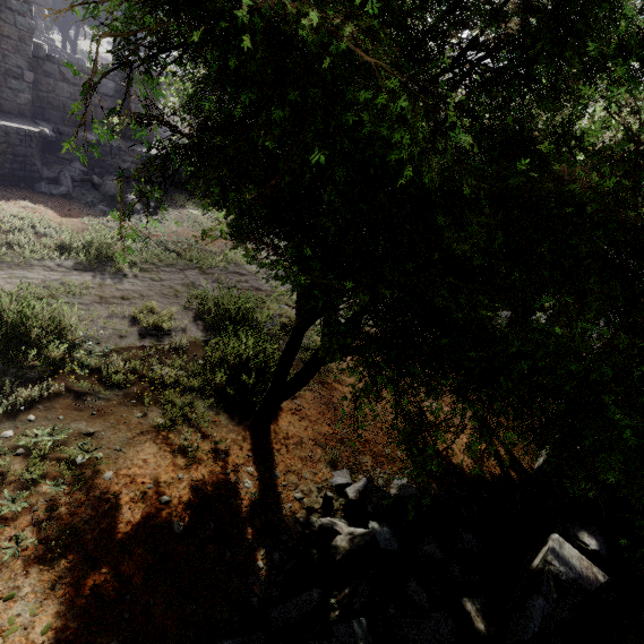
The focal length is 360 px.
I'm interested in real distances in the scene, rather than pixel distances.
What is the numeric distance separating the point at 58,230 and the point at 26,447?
7119 millimetres

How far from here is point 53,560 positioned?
11.7 ft

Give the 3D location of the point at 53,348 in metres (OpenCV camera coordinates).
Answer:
(-4.41, 0.43, 5.90)

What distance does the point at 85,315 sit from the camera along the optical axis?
22.7ft

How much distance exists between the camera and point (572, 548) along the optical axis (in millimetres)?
4421

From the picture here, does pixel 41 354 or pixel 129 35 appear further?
pixel 41 354

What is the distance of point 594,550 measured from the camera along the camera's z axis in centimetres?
447

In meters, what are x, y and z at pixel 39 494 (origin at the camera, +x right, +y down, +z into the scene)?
(-3.19, 1.93, 4.03)

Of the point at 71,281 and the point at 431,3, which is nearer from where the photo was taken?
the point at 431,3

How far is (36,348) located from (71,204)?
299 inches

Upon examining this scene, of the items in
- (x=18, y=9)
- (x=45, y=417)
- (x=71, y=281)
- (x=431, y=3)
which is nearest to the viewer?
(x=431, y=3)

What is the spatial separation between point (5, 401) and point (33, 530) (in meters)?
1.93

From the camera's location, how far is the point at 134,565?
3823 millimetres

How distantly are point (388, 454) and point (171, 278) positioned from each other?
6925 mm

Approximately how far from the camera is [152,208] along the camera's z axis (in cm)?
1342

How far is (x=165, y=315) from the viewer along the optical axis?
797 centimetres

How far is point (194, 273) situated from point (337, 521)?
25.6ft

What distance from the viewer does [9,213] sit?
8889 mm

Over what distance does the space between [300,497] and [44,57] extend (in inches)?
593

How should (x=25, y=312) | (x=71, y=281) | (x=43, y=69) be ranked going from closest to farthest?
(x=25, y=312) < (x=71, y=281) < (x=43, y=69)

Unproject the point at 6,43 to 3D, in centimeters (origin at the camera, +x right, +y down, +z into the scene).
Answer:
(-903, -793, 1031)

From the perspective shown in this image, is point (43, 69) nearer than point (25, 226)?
No

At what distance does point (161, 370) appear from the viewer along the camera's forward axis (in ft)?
21.4
